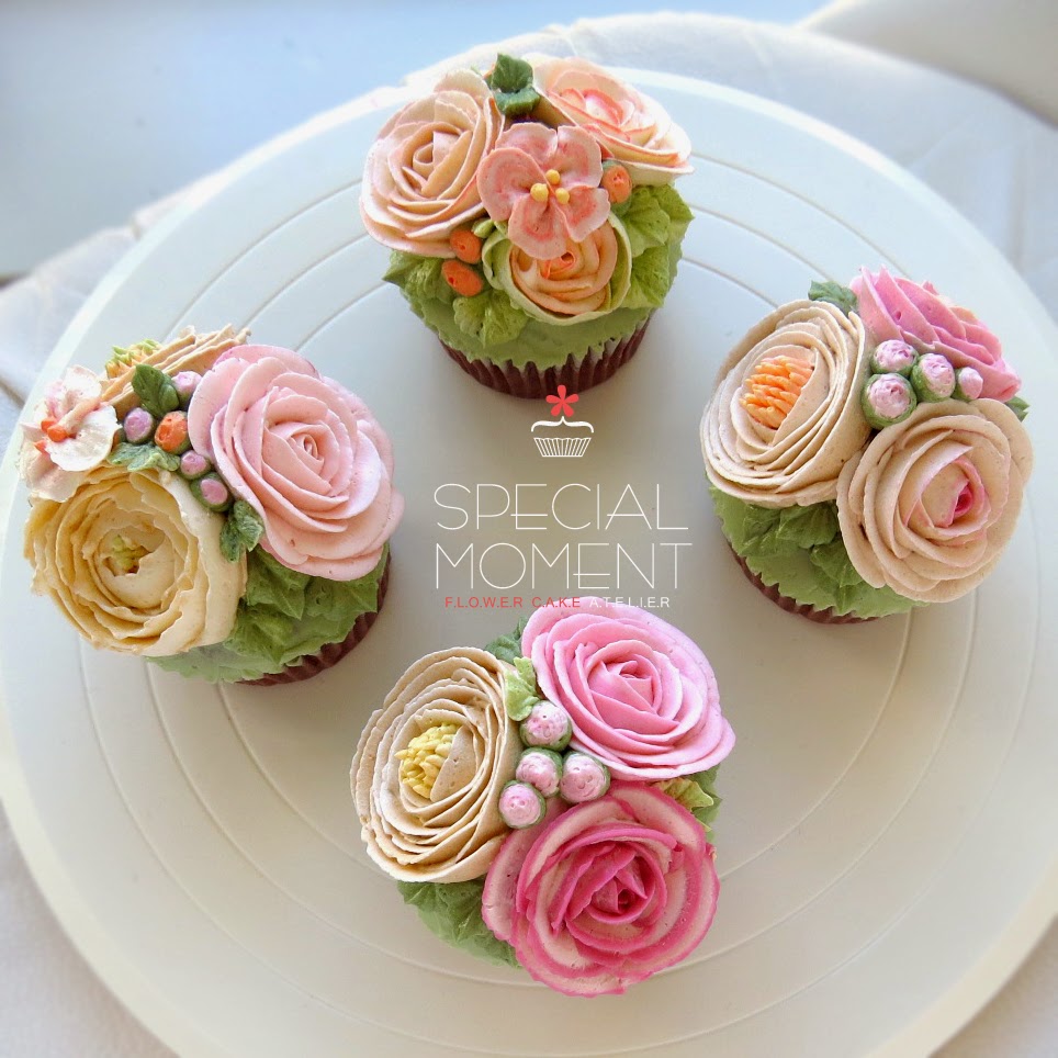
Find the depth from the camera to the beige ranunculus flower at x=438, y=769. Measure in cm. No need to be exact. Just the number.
38

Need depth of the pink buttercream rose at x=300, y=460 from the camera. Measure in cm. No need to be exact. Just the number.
39

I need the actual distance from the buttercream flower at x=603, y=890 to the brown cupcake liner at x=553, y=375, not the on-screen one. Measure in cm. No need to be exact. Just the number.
15

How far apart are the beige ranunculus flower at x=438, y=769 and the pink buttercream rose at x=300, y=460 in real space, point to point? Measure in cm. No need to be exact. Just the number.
8

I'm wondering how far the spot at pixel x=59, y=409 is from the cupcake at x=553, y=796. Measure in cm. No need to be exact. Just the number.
14

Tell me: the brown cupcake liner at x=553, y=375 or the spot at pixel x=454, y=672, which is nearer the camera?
spot at pixel x=454, y=672

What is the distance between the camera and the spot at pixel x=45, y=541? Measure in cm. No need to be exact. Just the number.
39

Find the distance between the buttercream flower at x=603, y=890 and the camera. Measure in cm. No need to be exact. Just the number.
38

